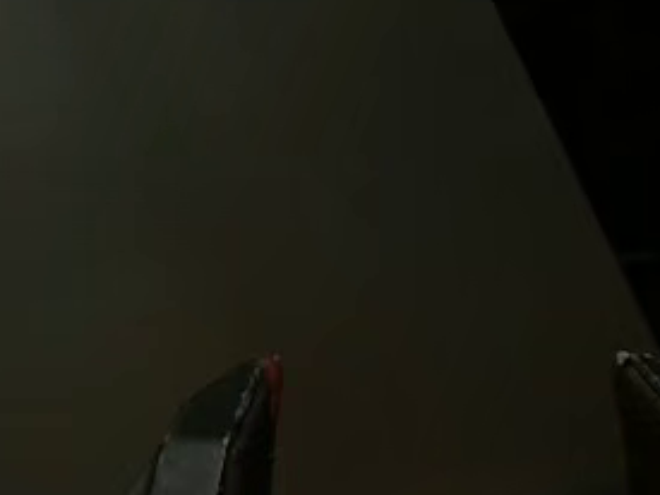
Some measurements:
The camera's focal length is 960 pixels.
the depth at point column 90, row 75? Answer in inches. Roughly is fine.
11 in

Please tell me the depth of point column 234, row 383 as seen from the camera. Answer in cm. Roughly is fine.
10 cm

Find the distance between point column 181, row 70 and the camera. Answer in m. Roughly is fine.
0.28 m

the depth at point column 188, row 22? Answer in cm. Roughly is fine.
28 cm

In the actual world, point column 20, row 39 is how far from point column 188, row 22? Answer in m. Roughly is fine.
0.05 m

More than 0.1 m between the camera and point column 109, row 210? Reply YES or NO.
YES

